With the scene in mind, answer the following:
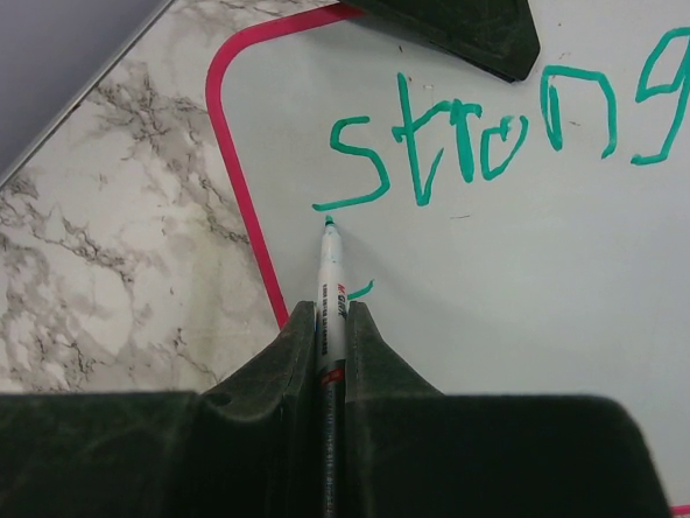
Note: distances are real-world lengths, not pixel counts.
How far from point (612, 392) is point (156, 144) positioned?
40.1 centimetres

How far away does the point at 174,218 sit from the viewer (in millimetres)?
390

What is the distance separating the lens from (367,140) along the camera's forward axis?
0.177 metres

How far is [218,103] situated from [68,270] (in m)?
0.299

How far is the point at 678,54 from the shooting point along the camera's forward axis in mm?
158

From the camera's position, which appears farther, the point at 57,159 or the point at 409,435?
the point at 57,159

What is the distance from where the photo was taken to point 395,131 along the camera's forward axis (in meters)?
0.175

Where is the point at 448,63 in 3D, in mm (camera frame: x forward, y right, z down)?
(164, 38, -71)

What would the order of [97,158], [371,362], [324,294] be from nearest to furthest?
[371,362]
[324,294]
[97,158]

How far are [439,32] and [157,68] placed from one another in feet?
1.283

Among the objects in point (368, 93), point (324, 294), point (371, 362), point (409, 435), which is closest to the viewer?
point (409, 435)

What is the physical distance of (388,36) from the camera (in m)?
0.162

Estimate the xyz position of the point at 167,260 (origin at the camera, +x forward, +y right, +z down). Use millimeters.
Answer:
(379, -146, 1)

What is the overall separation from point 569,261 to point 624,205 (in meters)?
0.030

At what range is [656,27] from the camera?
0.156 metres

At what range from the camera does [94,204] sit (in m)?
0.412

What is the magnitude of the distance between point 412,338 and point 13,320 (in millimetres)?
360

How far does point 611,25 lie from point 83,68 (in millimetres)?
510

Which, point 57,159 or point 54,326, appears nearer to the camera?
point 54,326

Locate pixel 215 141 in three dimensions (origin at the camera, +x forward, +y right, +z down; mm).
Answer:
(408, -116, -104)

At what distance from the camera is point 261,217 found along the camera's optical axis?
0.191 meters

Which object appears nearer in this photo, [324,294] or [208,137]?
[324,294]

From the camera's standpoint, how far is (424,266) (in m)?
0.195
